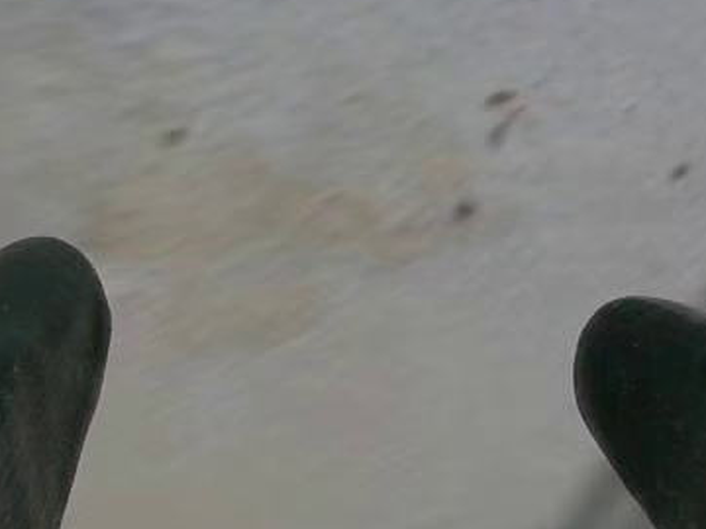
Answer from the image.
(1) depth from camera for the spot at pixel 44,18
(in millimeters) A rough figure will do.
Solution: about 127 mm
(2) how about the spot at pixel 304,492, is it farther than 100 mm from the camera
Solution: yes
(3) Find the depth of the spot at pixel 306,238. (in millimeters) A rough figure will do.
Solution: about 165 mm
(4) I want to know how far the spot at pixel 422,522 is from the camera. (in millimeters) A rough figure will do.
Solution: about 224 mm
(5) Tell me the distance from the viewpoint to the spot at pixel 102,55. (in millimeters) A rough figure will do.
Solution: about 133 mm
(6) How far off is the spot at pixel 308,12 from whoever took this picture? (in millimeters) A rough figure will do.
Solution: about 141 mm
(7) Guess how far the spot at pixel 301,200 is from the lens. (in millimeters) A rough figure will do.
Solution: about 160 mm
